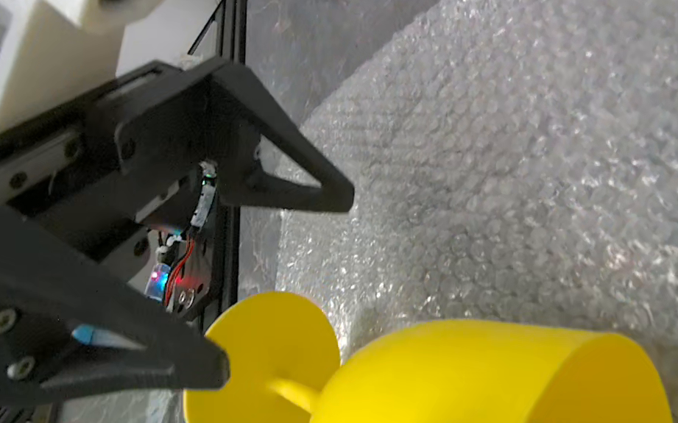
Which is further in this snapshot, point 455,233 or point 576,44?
point 455,233

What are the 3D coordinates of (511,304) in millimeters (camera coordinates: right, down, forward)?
(68, 34, 187)

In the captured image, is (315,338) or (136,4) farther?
(315,338)

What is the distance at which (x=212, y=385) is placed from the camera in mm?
166

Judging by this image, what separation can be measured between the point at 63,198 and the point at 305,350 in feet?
0.35

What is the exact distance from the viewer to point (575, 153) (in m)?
0.18

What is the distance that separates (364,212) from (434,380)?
6.70 inches

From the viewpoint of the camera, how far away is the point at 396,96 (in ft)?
0.95

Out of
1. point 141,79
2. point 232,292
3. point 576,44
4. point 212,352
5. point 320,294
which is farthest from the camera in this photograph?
point 232,292

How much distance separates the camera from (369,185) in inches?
11.36

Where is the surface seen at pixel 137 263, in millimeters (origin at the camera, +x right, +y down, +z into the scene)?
(-79, 19, 222)

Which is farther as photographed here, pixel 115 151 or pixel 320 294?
pixel 320 294

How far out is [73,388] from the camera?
0.579 ft

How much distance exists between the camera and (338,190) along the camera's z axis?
0.23m

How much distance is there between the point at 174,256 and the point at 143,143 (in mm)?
317

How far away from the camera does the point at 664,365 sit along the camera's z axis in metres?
0.14

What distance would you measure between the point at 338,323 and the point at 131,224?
11.4 cm

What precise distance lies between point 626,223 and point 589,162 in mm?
27

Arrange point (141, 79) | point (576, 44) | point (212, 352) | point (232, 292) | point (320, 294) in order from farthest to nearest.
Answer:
1. point (232, 292)
2. point (320, 294)
3. point (141, 79)
4. point (576, 44)
5. point (212, 352)

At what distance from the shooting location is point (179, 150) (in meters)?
0.23

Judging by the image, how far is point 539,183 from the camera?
7.44 inches

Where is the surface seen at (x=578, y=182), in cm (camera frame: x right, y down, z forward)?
(9.1, -1.0, 17.4)

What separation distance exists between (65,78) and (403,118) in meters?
0.16
